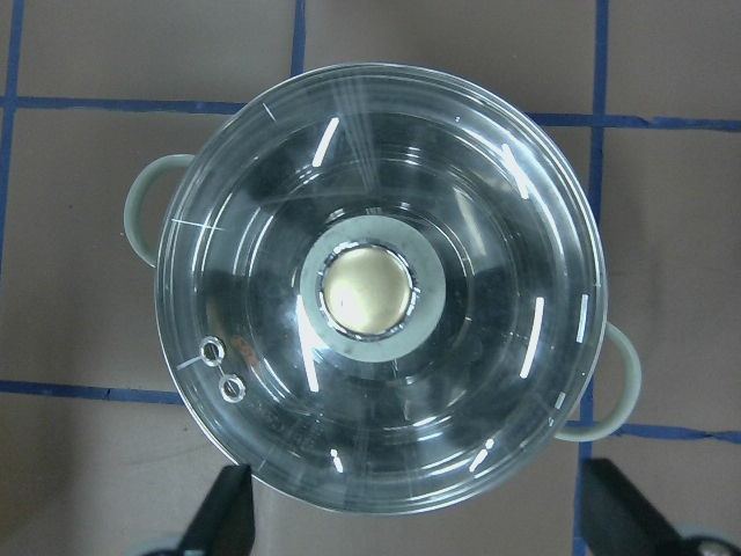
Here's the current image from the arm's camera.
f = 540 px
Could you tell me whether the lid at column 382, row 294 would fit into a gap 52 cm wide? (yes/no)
yes
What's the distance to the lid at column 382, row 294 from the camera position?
Estimated at 0.231 m.
